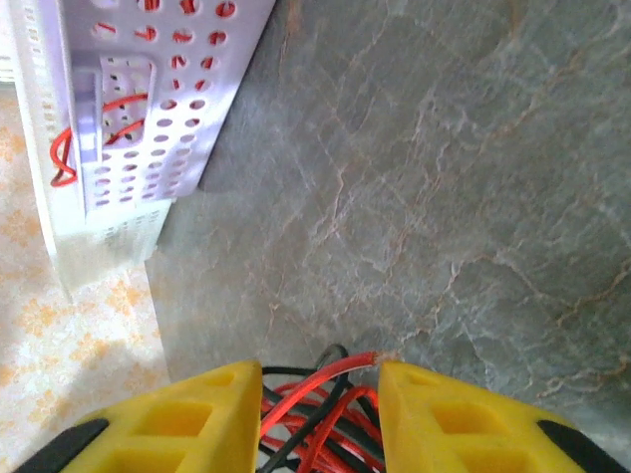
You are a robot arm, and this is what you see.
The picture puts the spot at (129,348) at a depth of 65.1 centimetres.
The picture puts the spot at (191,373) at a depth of 44.6 centimetres.
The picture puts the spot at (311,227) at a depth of 17.6 centimetres.
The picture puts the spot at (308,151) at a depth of 16.7 centimetres.
